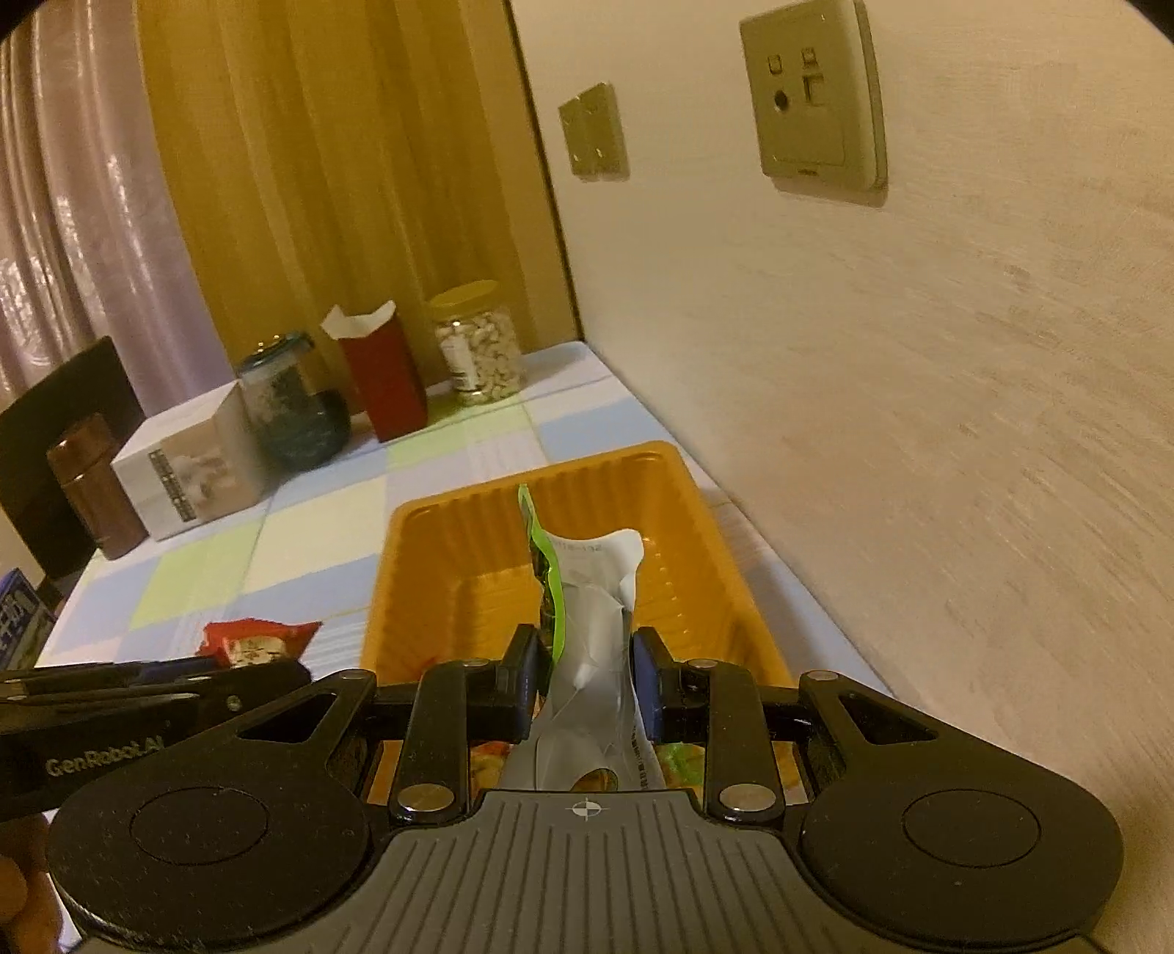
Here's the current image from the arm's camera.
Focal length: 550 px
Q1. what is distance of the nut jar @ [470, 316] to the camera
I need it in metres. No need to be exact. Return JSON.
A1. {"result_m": 0.61}

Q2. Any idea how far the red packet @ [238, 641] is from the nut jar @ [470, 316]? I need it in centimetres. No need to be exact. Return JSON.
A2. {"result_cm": 52}

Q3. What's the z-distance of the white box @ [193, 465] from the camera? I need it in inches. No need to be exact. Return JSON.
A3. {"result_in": 22}

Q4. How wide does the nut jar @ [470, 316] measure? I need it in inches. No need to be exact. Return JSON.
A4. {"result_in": 4}

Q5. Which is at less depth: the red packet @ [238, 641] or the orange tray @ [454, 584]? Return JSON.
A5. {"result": "red packet"}

